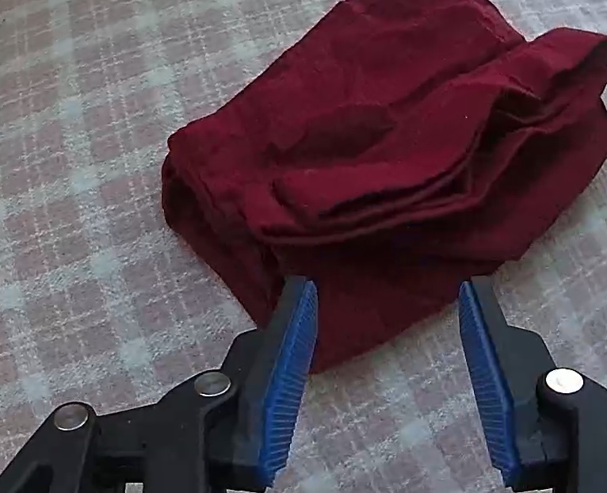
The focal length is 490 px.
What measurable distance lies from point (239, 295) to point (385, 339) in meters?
0.06

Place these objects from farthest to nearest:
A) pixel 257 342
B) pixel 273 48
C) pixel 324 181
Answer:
pixel 273 48 → pixel 324 181 → pixel 257 342

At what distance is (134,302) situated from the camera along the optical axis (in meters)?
0.19

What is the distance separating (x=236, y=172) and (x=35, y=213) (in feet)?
0.31

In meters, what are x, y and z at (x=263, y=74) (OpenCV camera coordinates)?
(-0.020, -0.078, 0.216)

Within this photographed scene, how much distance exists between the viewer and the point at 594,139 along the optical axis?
20.6 cm

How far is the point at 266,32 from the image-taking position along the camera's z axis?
0.752ft

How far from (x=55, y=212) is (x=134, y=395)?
0.08m

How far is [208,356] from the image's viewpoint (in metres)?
0.18

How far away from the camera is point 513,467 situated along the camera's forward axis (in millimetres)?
65

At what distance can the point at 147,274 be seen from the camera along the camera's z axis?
19.2 cm

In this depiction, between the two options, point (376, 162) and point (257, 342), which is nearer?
point (257, 342)

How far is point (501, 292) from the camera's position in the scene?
0.669ft

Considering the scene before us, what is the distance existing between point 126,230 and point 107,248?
11 millimetres

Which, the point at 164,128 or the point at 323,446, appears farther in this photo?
the point at 164,128

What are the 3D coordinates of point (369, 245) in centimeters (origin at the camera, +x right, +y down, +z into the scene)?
(2.5, 0.0, 18.4)

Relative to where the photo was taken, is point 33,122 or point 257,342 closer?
point 257,342

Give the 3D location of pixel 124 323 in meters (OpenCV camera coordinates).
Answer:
(-0.072, 0.032, 0.185)

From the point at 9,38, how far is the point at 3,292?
0.14 m

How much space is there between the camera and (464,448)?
0.602 ft

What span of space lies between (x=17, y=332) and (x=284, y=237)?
12.2cm

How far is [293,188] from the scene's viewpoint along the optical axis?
0.17 meters

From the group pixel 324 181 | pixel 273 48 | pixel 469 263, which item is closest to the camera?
pixel 324 181
